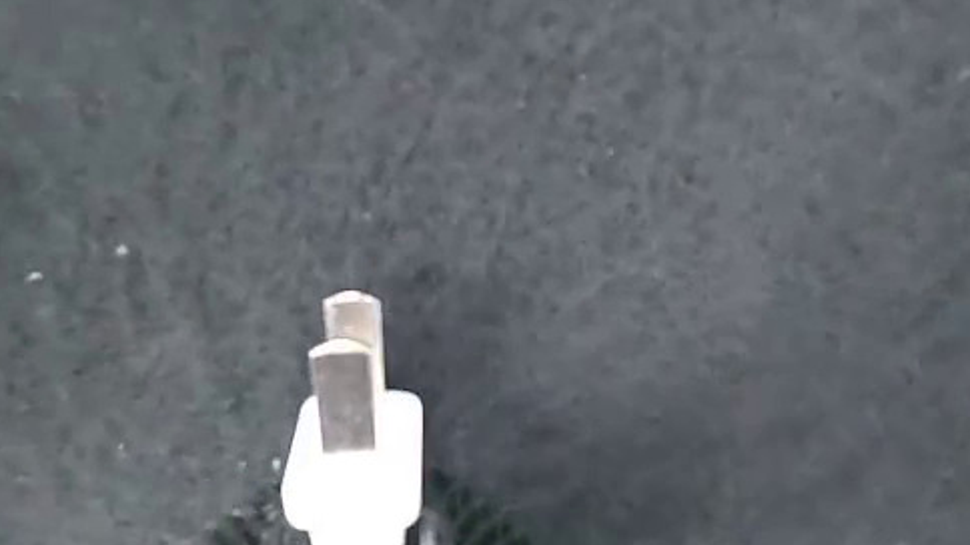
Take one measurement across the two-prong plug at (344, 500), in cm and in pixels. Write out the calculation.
Physical size ≈ 1.6 cm
Edges: (283, 500), (421, 500)
Size in pixels = 421 - 283 = 138 px
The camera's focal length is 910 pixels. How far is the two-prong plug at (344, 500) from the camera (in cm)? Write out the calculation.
Depth = focal length · physical size / size in pixels = 910 · 1.6 / 138 = 10.6 cm
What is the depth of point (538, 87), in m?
0.104
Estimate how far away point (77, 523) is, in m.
0.128
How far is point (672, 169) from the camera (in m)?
0.107
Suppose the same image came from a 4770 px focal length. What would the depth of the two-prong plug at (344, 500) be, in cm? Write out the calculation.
Depth = focal length · physical size / size in pixels = 4770 · 1.6 / 138 = 55.3 cm
